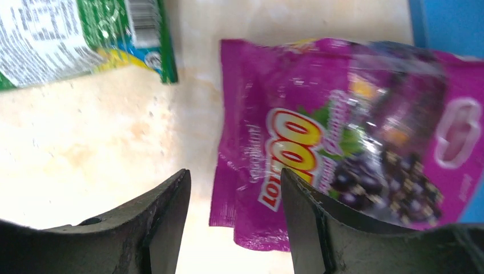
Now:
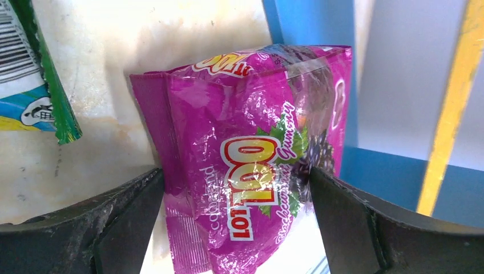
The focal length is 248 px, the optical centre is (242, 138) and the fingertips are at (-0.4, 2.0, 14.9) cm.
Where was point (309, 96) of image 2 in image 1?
[382, 97]
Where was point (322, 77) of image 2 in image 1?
[421, 83]
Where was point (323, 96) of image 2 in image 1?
[413, 106]
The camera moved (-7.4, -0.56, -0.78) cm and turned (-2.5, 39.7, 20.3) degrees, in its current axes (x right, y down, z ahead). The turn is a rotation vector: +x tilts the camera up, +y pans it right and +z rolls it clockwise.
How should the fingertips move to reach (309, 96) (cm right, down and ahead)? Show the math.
Same point in image 1: (382, 97)
Lens distortion: small
With the camera's turn undone = (382, 97) rotated by (2.5, -39.7, -20.3) degrees = (178, 78)
Parallax in x = 178 - 309 = -131 px
Pixels from centre = 178 - 242 = -64 px
Depth = (focal length * move right - pixels from centre * move ahead) / parallax = (248 * (-7.4) - (-64) * (-0.78)) / (-131) = (-1835.2 - 49.92) / (-131) = -1885.12 / (-131) = 14.4 cm
Right of the camera = (x - centre x) * depth / focal length = (309 - 242) * 14.4 / 248 = 3.9 cm
Down from the camera = (y - centre y) * depth / focal length = (96 - 138) * 14.4 / 248 = -2.4 cm
Offset = (right, down, depth) - fingertips = (3.9, -2.4, 14.4) - (-0.4, 2.0, 14.9) = (4.3, -4.4, -0.5) cm
Is that point where the fingertips would close? no
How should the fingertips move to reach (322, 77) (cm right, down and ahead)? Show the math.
Same point in image 1: (421, 83)
Lens distortion: small
With the camera's turn undone = (421, 83) rotated by (2.5, -39.7, -20.3) degrees = (203, 60)
Parallax in x = 203 - 322 = -119 px
Pixels from centre = 203 - 242 = -39 px
Depth = (focal length * move right - pixels from centre * move ahead) / parallax = (248 * (-7.4) - (-39) * (-0.78)) / (-119) = (-1835.2 - 30.42) / (-119) = -1865.62 / (-119) = 15.7 cm
Right of the camera = (x - centre x) * depth / focal length = (322 - 242) * 15.7 / 248 = 5.1 cm
Down from the camera = (y - centre y) * depth / focal length = (77 - 138) * 15.7 / 248 = -3.9 cm
Offset = (right, down, depth) - fingertips = (5.1, -3.9, 15.7) - (-0.4, 2.0, 14.9) = (5.5, -5.9, 0.8) cm
Is that point where the fingertips would close? no
